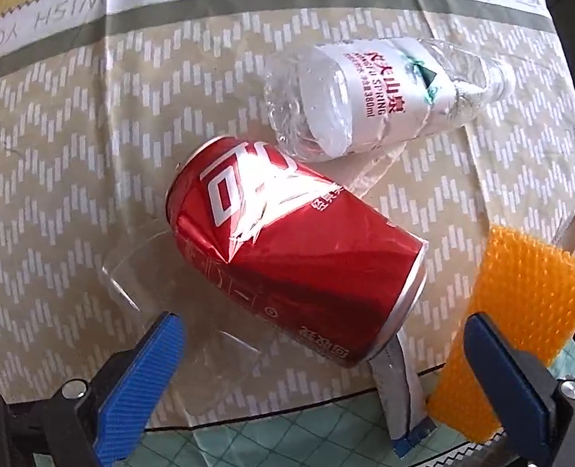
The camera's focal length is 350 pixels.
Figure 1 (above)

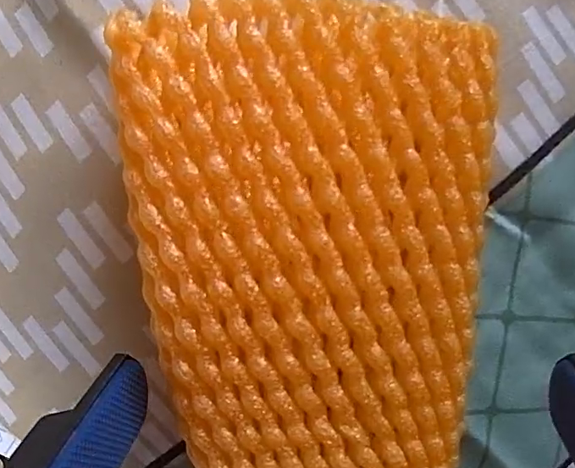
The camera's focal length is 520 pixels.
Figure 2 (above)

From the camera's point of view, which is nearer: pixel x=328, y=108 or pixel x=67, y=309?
pixel x=328, y=108

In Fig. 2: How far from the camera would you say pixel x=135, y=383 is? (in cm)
11.1

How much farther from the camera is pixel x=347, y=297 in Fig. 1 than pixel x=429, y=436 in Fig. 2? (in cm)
2.4

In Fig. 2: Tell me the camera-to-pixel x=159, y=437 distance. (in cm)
12.3

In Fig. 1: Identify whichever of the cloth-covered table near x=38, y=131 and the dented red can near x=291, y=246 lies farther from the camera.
cloth-covered table

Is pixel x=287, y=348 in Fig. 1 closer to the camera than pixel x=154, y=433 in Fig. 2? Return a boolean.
false

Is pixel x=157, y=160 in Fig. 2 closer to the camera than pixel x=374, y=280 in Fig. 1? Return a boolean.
true

